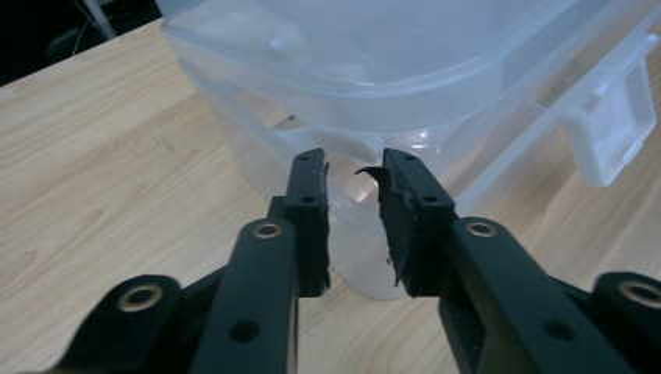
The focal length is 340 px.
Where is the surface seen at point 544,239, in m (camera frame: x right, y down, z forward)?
(0.143, 0.035, 0.225)

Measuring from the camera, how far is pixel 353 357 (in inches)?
7.54

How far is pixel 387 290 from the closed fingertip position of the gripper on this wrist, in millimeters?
118

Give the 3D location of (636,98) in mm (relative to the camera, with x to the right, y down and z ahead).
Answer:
(180, -52, 198)

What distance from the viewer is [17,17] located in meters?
1.450

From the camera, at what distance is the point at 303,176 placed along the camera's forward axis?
9.9 cm

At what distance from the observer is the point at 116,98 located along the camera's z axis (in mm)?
341

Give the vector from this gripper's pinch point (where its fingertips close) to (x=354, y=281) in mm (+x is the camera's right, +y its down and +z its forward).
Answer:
(5, 58, 103)

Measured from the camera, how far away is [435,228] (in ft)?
0.271

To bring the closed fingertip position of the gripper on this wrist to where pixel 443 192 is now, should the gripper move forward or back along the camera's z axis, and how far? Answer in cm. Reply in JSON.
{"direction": "back", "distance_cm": 2.5}

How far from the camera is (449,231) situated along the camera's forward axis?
0.082 m

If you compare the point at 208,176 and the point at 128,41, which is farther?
the point at 128,41

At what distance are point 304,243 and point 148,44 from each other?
1.367 ft

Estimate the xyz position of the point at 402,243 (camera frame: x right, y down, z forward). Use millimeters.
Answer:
(19, 15, 91)

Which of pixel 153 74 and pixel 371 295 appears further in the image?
pixel 153 74

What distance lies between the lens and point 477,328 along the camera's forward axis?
0.241 feet

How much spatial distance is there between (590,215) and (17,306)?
1.276ft

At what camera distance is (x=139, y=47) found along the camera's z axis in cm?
39.3

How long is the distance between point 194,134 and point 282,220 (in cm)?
25.3

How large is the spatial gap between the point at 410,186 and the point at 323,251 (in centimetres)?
2.9

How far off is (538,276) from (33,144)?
402 millimetres

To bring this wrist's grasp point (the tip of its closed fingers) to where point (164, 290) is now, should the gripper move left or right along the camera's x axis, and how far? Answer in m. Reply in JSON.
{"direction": "left", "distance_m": 0.041}

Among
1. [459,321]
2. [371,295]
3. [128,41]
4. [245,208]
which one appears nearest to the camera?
[459,321]

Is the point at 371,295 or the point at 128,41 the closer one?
the point at 371,295

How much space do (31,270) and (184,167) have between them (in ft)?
0.406

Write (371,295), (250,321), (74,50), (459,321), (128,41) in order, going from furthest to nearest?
(74,50) > (128,41) > (371,295) > (459,321) > (250,321)

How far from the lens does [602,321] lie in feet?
0.201
